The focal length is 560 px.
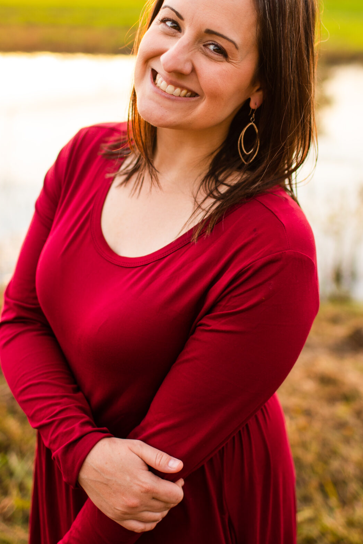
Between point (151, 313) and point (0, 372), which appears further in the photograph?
point (0, 372)

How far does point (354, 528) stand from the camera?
247 centimetres

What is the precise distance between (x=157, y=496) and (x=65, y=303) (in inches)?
17.0

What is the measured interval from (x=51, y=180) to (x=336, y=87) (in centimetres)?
1485

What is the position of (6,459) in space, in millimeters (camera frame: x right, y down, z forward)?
(-805, 857, 2752)

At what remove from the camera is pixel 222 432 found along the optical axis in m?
1.08

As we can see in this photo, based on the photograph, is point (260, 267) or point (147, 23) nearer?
point (260, 267)

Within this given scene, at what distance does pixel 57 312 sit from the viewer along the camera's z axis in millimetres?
1270

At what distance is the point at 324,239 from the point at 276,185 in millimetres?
5012

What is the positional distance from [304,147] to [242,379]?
0.56 m

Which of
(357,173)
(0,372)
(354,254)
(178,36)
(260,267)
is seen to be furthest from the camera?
(357,173)

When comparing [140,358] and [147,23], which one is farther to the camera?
[147,23]

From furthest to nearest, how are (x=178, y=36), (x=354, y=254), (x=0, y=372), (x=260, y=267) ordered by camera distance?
(x=354, y=254) → (x=0, y=372) → (x=178, y=36) → (x=260, y=267)

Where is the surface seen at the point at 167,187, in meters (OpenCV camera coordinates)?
(-0.03, -0.20, 1.30)

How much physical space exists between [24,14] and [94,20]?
236 cm

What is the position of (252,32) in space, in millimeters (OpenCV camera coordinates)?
(147, -501, 1127)

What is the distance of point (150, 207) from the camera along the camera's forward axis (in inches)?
50.2

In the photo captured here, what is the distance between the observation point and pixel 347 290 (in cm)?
533

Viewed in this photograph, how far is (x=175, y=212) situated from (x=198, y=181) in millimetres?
98

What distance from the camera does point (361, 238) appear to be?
19.7ft

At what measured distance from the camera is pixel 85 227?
1.28 meters

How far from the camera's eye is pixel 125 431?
4.08 feet

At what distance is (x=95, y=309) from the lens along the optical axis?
1.15m
